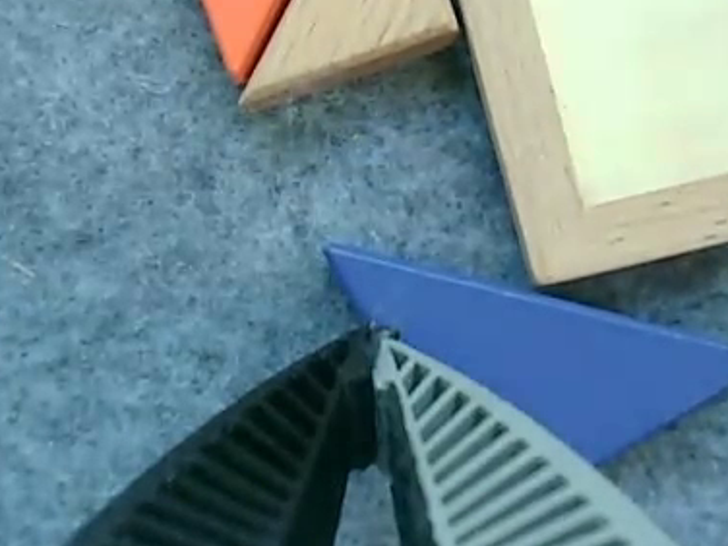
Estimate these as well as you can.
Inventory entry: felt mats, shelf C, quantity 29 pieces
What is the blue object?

A flat triangular piece

What's the z-distance of the dark blue triangle at 566,361 from the camera, in mm? A rough figure will do. Answer in JSON.

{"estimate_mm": 120}

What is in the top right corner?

Part of a wooden frame or tray

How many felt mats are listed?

29 pieces

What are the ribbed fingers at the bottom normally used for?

Gripping and picking up objects

Compare the surface at 486,428 with the surface at 62,333: which one is closer to the camera? Answer in JSON.

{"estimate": "surface at 486,428"}

